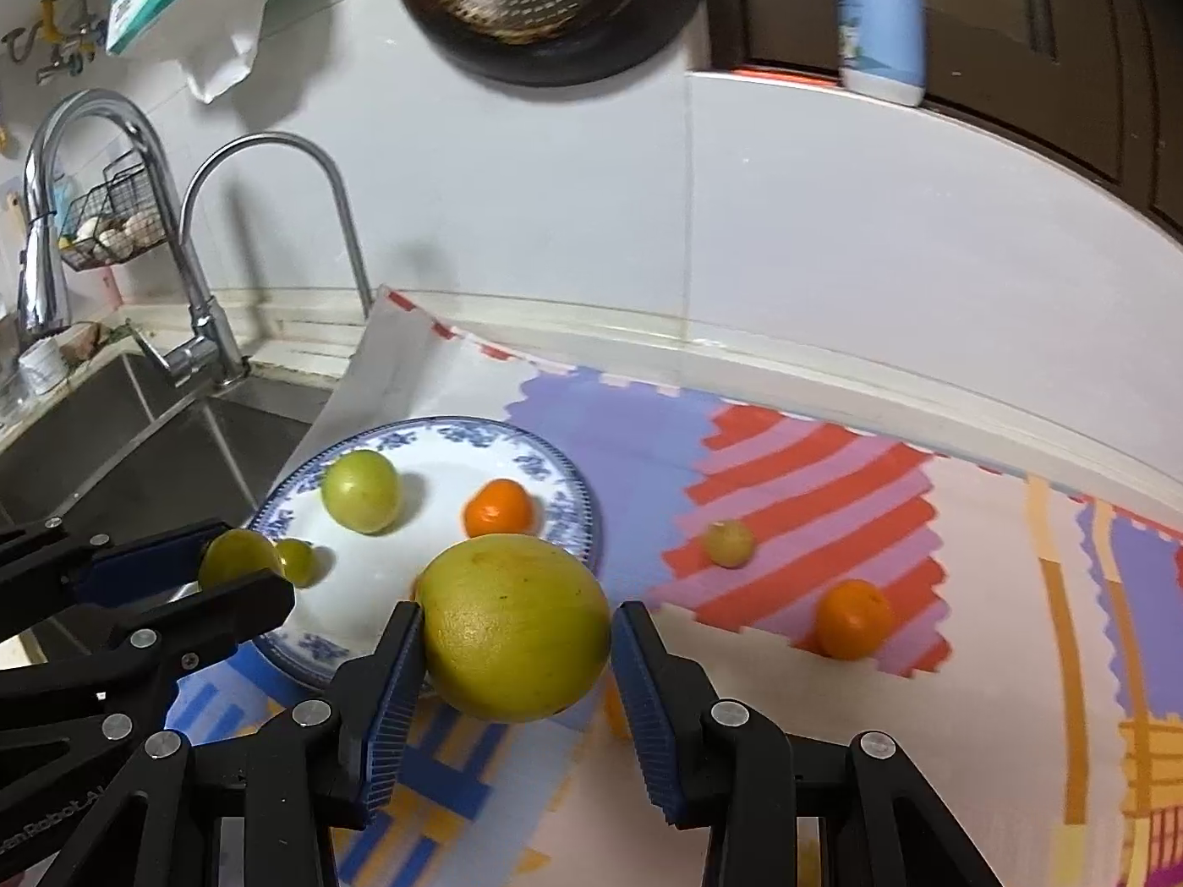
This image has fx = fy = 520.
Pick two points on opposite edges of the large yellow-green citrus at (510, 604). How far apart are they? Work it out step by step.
Real span ≈ 4.6 cm
Opposite edges: (495, 534), (537, 720)
Span in the image = √((537 − 495)² + (720 − 534)²) = 191 px
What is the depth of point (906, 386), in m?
0.305
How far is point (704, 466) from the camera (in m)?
0.336
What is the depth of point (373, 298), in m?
0.380
